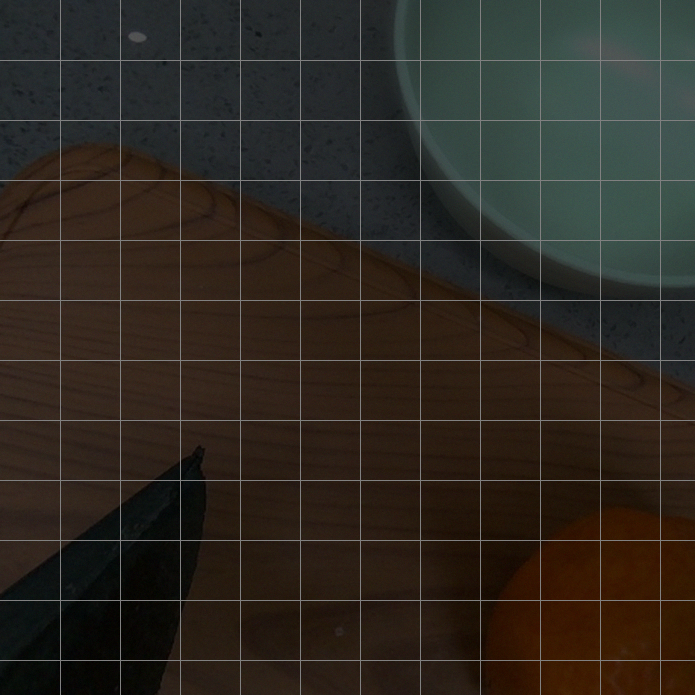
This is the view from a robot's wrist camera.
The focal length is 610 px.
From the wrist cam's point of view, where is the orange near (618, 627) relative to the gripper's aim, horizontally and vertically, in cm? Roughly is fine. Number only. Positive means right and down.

+3, +3

